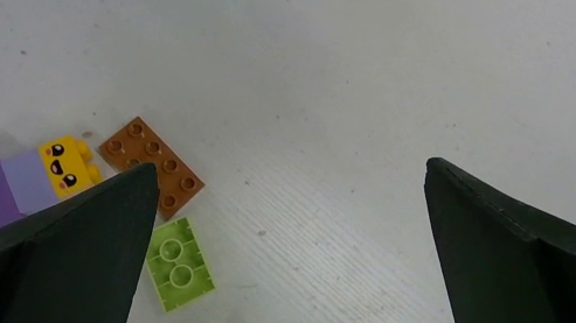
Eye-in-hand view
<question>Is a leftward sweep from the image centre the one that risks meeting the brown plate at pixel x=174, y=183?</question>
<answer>yes</answer>
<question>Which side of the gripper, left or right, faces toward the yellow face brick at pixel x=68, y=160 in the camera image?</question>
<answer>left</answer>
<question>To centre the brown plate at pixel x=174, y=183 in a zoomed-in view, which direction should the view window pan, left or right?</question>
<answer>left</answer>
